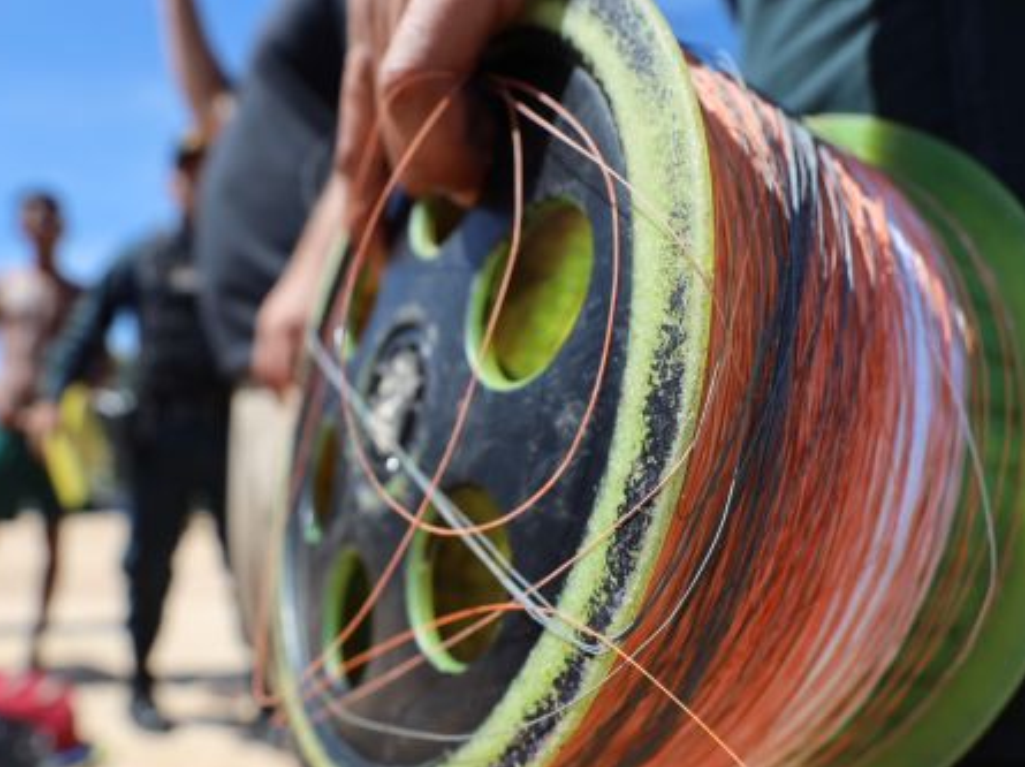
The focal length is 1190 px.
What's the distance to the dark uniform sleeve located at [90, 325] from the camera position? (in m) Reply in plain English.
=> The camera is 3.39 m from the dark uniform sleeve located at [90, 325].
